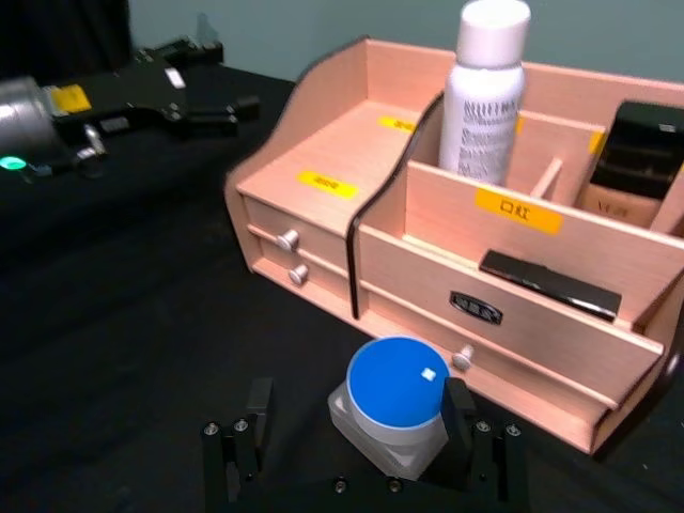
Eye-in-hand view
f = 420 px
estimated depth of the blue-lidded jar: 8.0 inches
tiered storage box pixel: column 320, row 230
distance camera to pixel column 208, row 264: 14.6 inches
pixel column 160, row 70 observed depth: 13.3 inches
distance from camera to the black table @ column 127, row 322: 13.0 inches
